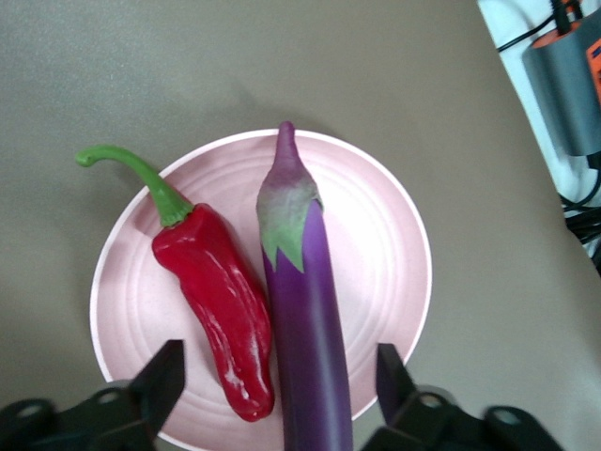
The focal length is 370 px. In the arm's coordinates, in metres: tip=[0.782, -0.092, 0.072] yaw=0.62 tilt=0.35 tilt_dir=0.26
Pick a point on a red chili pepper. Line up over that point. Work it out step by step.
Red chili pepper: at (221, 300)
Going straight down, the gripper lands at: (262, 330)
Gap right in the image: about -0.022 m
Gap up in the image: about 0.022 m
Image right, in the arm's axes = (cos(yaw), sin(yaw)) = (cos(0.62), sin(0.62)) = (0.814, 0.581)
Image up, in the arm's axes = (-sin(yaw), cos(yaw)) = (-0.581, 0.814)
Move = gap right * image right + gap up * image up = -0.022 * (0.814, 0.581) + 0.022 * (-0.581, 0.814) = (-0.031, 0.005) m
New position = tip + move = (0.782, -0.092) + (-0.031, 0.005) = (0.751, -0.087) m
Distance to move = sqrt((-0.031)^2 + 0.005^2) = 0.031 m
Lined up before moving (within 0.02 m)? 0.031 >= 0.02, so no
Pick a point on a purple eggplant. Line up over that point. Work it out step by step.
Purple eggplant: at (306, 310)
Going straight down, the gripper lands at: (262, 330)
Gap right in the image: about 0.019 m
Gap up in the image: about 0.016 m
Image right, in the arm's axes = (cos(yaw), sin(yaw)) = (cos(0.62), sin(0.62)) = (0.814, 0.581)
Image up, in the arm's axes = (-sin(yaw), cos(yaw)) = (-0.581, 0.814)
Move = gap right * image right + gap up * image up = 0.019 * (0.814, 0.581) + 0.016 * (-0.581, 0.814) = (0.006, 0.024) m
New position = tip + move = (0.782, -0.092) + (0.006, 0.024) = (0.788, -0.068) m
Distance to move = sqrt(0.006^2 + 0.024^2) = 0.025 m
Lined up before moving (within 0.02 m)? 0.025 >= 0.02, so no
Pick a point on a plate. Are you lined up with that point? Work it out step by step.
Plate: at (376, 243)
Going straight down, the gripper lands at: (262, 330)
Gap right in the image: about 0.085 m
Gap up in the image: about 0.034 m
Image right, in the arm's axes = (cos(yaw), sin(yaw)) = (cos(0.62), sin(0.62)) = (0.814, 0.581)
Image up, in the arm's axes = (-sin(yaw), cos(yaw)) = (-0.581, 0.814)
Move = gap right * image right + gap up * image up = 0.085 * (0.814, 0.581) + 0.034 * (-0.581, 0.814) = (0.049, 0.077) m
New position = tip + move = (0.782, -0.092) + (0.049, 0.077) = (0.831, -0.015) m
Distance to move = sqrt(0.049^2 + 0.077^2) = 0.091 m
Lined up (within 0.02 m)? 0.091 >= 0.02, so no
